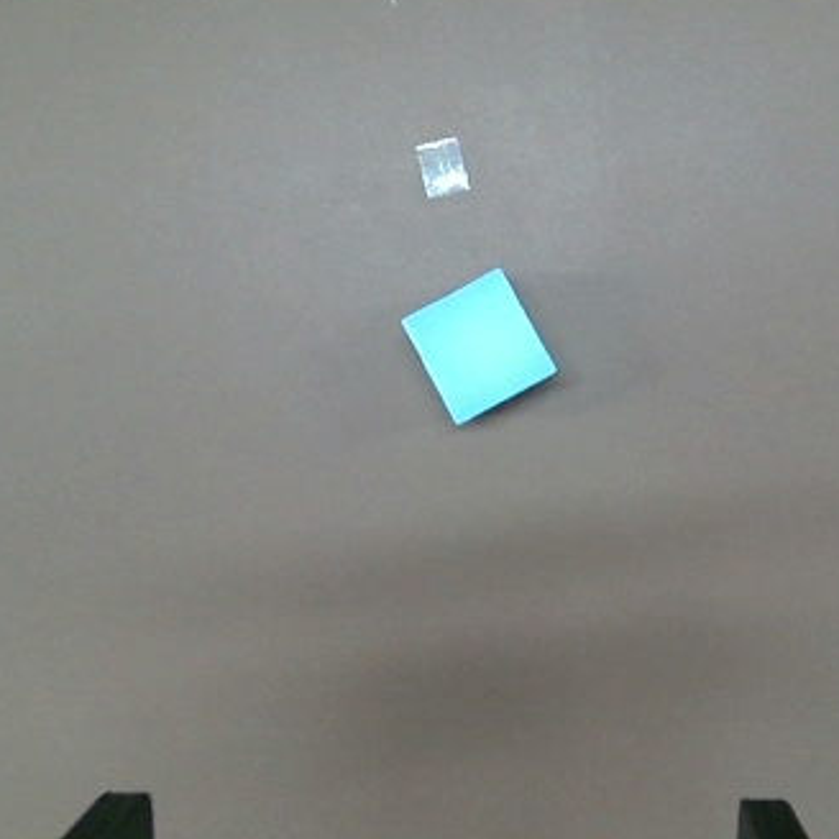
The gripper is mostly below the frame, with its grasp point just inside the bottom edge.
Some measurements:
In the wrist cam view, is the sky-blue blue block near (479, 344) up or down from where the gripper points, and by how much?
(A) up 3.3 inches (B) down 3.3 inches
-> A
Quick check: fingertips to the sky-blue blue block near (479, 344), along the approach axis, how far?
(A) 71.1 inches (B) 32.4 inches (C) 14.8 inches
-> C
